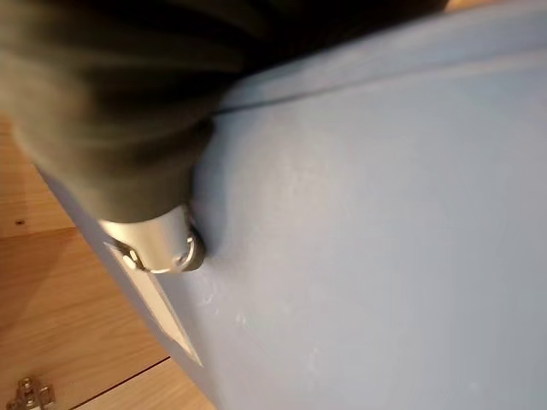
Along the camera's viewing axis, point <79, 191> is 3 in out.
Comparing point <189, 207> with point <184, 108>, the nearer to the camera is point <184, 108>.
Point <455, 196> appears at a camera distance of 2 in.
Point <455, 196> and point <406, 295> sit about 1 in from each other.
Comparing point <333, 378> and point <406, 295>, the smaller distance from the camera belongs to point <406, 295>.
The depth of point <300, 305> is 3 in.
